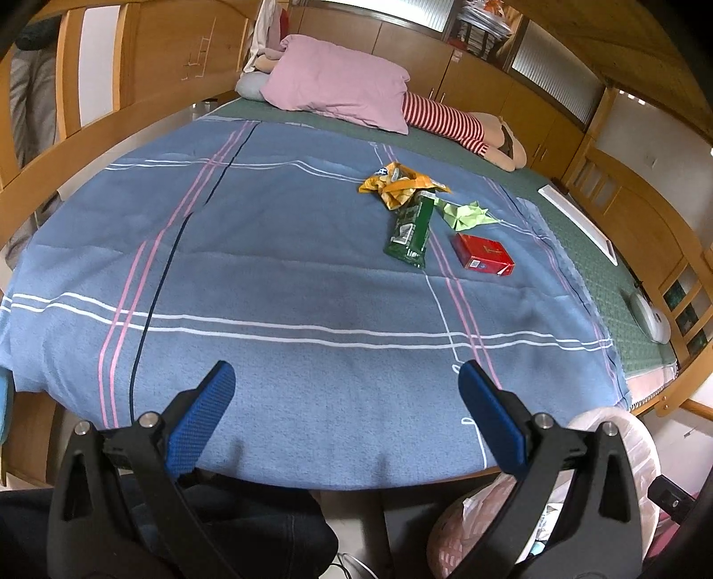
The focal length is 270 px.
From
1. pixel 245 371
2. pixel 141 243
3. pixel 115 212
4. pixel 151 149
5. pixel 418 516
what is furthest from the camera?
pixel 151 149

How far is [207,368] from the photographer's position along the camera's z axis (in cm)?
18.7

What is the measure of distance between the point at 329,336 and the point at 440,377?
108 mm

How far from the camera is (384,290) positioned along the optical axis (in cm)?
28.7

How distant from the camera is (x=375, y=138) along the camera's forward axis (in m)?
0.67

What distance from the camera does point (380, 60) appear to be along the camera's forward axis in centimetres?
81.8

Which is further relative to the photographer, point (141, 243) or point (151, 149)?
point (151, 149)

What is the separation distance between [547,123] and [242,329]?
1.90 metres

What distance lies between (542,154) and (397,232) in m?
1.69

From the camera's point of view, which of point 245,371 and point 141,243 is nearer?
point 245,371

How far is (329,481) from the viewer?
0.528ft

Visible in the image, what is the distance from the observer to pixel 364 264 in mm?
307

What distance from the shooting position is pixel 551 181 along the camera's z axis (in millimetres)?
1328

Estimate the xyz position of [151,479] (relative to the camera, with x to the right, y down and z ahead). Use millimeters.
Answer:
(-46, 46, 40)

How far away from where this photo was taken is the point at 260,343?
0.700ft

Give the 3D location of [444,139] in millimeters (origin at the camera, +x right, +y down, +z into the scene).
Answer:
(413, -616, 971)

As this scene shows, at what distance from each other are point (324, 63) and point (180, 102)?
51.0cm
